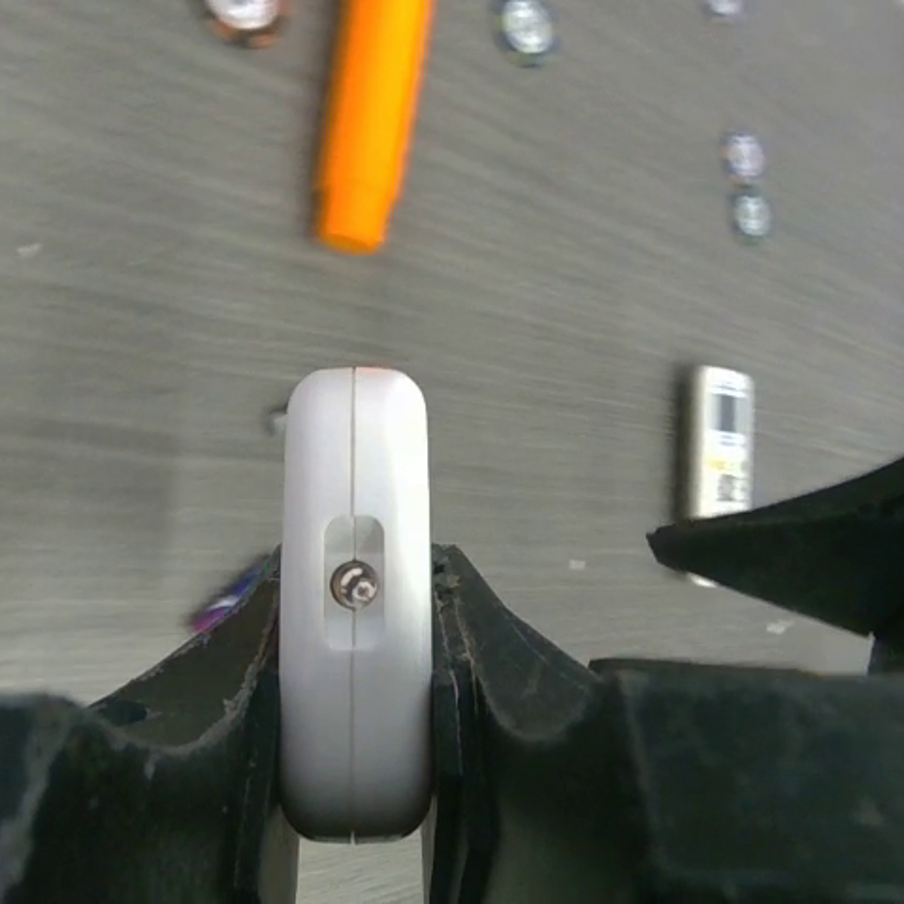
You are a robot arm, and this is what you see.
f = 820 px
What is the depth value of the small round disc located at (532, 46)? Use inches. 16.5 inches
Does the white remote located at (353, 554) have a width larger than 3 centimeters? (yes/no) no
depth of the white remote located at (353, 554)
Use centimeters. 8.9 centimeters
